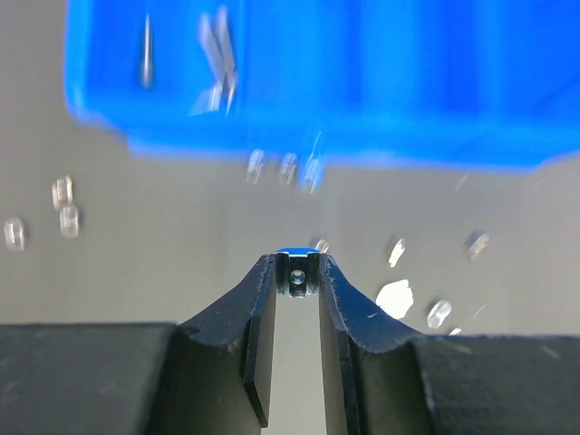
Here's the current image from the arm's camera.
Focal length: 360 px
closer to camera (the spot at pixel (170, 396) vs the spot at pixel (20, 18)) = spot at pixel (170, 396)
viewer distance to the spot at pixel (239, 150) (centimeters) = 27.7
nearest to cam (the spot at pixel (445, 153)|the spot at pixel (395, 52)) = spot at pixel (445, 153)
